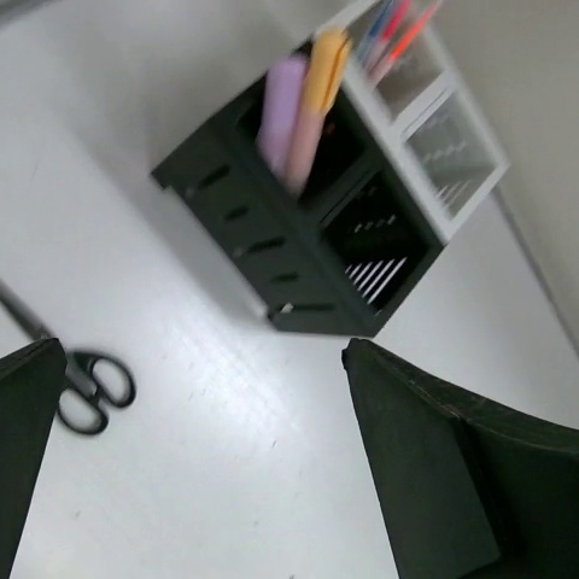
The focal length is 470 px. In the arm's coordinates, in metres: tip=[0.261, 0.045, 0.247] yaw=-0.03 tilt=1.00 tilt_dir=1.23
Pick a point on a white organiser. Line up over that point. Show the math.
White organiser: at (421, 113)
Where the gripper would land: (82, 329)
Gap right in the picture ≈ 0.231 m
Gap up in the picture ≈ 0.165 m
Picture right, in the arm's axes = (cos(yaw), sin(yaw)) = (cos(-0.03), sin(-0.03)) = (1.000, -0.030)
Picture up, in the arm's axes = (-sin(yaw), cos(yaw)) = (0.030, 1.000)
Move = gap right × picture right + gap up × picture up = 0.231 × (1.000, -0.030) + 0.165 × (0.030, 1.000) = (0.236, 0.158) m
Goal = tip + move = (0.261, 0.045) + (0.236, 0.158) = (0.497, 0.203) m
Length of the move = √(0.236² + 0.158²) = 0.284 m
Lined up already (within 0.02 m)? 0.284 ≥ 0.02, so no
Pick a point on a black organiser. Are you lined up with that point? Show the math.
Black organiser: at (333, 258)
Where the gripper would land: (82, 329)
Gap right in the picture ≈ 0.144 m
Gap up in the picture ≈ 0.048 m
Picture right, in the arm's axes = (cos(yaw), sin(yaw)) = (cos(-0.03), sin(-0.03)) = (1.000, -0.030)
Picture up, in the arm's axes = (-sin(yaw), cos(yaw)) = (0.030, 1.000)
Move = gap right × picture right + gap up × picture up = 0.144 × (1.000, -0.030) + 0.048 × (0.030, 1.000) = (0.145, 0.044) m
Goal = tip + move = (0.261, 0.045) + (0.145, 0.044) = (0.406, 0.089) m
Length of the move = √(0.145² + 0.044²) = 0.152 m
Lined up (within 0.02 m)? 0.152 ≥ 0.02, so no
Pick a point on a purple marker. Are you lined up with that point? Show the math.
Purple marker: at (285, 77)
Where the gripper would land: (82, 329)
Gap right in the picture ≈ 0.091 m
Gap up in the picture ≈ 0.152 m
Picture right, in the arm's axes = (cos(yaw), sin(yaw)) = (cos(-0.03), sin(-0.03)) = (1.000, -0.030)
Picture up, in the arm's axes = (-sin(yaw), cos(yaw)) = (0.030, 1.000)
Move = gap right × picture right + gap up × picture up = 0.091 × (1.000, -0.030) + 0.152 × (0.030, 1.000) = (0.096, 0.149) m
Goal = tip + move = (0.261, 0.045) + (0.096, 0.149) = (0.357, 0.194) m
Length of the move = √(0.096² + 0.149²) = 0.177 m
Lined up (within 0.02 m)? 0.177 ≥ 0.02, so no
